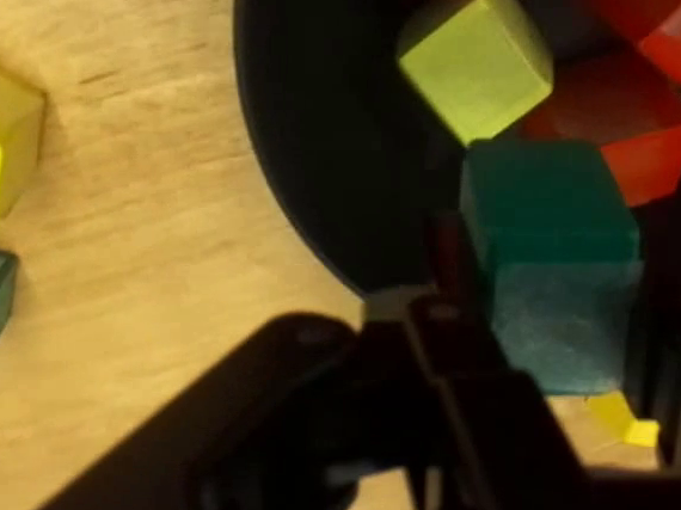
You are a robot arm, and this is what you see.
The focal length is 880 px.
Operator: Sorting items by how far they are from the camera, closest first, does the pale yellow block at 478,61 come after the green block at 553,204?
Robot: Yes.
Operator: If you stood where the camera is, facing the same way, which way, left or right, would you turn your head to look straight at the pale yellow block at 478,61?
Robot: Right.
